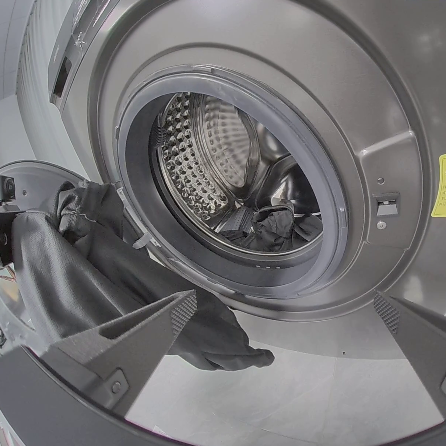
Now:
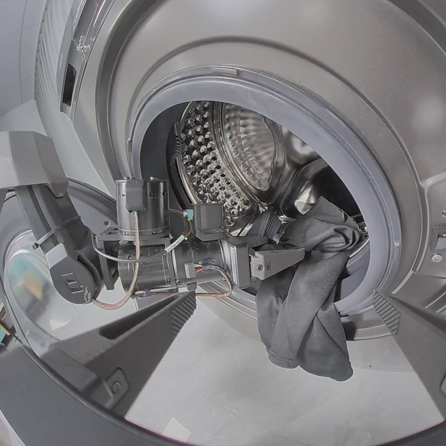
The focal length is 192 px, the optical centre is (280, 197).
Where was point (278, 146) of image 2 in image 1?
[253, 144]
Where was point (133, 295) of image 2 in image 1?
moved
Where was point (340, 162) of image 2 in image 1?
[288, 139]
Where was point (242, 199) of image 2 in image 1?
[219, 195]
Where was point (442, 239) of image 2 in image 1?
[382, 206]
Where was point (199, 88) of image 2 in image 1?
[181, 82]
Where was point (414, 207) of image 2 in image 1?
[352, 176]
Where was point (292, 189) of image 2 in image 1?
[266, 185]
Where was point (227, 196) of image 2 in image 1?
[204, 192]
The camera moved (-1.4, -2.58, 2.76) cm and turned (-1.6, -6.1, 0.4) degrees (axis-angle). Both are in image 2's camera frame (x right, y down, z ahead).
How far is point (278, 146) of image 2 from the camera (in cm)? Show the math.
In image 1: (253, 144)
Lens distortion: small
Corrected for the turn = (253, 144) rotated by (1.6, 6.1, -0.4) degrees = (273, 139)
Shift in y = 139 − 146 = -7 px, too small to triangulate
Estimated depth ≈ 43.4 cm
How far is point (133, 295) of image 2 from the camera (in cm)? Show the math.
In image 1: it moved, so can't triangulate
Estimated depth ≈ 15.0 cm
